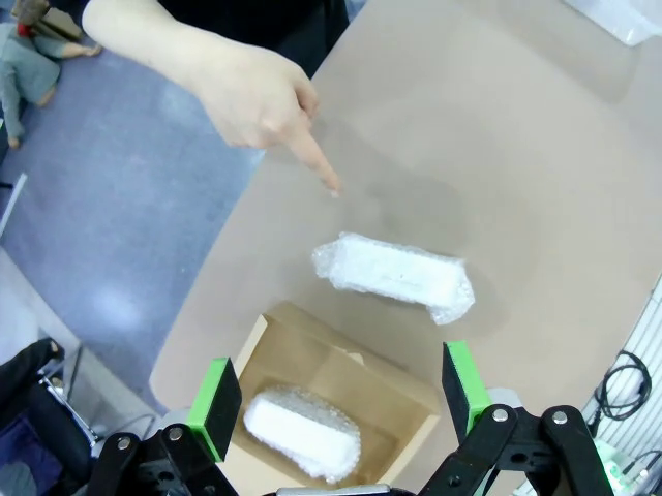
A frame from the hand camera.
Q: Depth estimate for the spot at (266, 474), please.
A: Approximately 17.2 inches.
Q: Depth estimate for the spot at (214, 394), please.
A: Approximately 4.7 inches.
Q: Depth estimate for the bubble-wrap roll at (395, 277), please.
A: Approximately 16.1 inches.
